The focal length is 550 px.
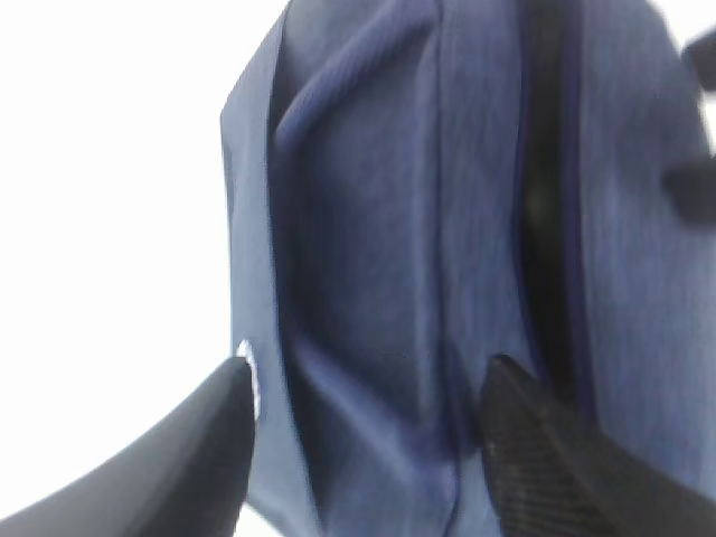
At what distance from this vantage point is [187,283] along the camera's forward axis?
0.976 feet

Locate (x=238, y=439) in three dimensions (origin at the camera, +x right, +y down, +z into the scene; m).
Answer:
(-0.022, 0.035, 0.104)

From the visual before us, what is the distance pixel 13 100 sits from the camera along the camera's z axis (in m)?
0.284

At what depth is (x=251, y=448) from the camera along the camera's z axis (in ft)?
0.369

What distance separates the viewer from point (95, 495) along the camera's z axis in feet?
0.228

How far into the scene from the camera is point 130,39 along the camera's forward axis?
314mm

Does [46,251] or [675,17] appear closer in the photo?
[46,251]

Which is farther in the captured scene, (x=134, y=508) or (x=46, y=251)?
(x=46, y=251)

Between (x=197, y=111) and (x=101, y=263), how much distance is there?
0.334 feet

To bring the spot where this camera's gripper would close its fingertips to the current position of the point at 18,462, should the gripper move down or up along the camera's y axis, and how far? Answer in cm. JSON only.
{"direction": "down", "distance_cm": 6.1}

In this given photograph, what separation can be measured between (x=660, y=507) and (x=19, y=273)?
285mm

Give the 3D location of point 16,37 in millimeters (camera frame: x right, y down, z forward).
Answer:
(-179, -112, 290)

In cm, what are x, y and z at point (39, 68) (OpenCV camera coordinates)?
(-16.8, -9.6, 29.3)

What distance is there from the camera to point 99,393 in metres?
0.271

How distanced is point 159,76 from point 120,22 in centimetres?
3.6

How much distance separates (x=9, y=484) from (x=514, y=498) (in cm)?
24.7

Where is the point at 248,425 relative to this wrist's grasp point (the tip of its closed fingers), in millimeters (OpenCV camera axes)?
(-25, 0, -9)

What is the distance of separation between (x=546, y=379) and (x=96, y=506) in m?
0.092

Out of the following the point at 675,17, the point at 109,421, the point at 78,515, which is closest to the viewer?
the point at 78,515

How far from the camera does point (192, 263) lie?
0.301m

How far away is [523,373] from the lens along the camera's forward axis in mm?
106

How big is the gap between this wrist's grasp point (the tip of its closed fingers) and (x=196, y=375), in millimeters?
193

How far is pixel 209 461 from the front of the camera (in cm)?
8.8

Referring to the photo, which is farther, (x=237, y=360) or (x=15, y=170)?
(x=15, y=170)

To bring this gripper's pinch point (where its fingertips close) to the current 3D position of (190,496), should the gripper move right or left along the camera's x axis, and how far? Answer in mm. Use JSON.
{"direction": "left", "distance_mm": 26}

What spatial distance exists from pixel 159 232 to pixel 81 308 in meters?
0.054

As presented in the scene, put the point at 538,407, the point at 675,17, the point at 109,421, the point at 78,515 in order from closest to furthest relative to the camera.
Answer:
the point at 78,515 → the point at 538,407 → the point at 109,421 → the point at 675,17
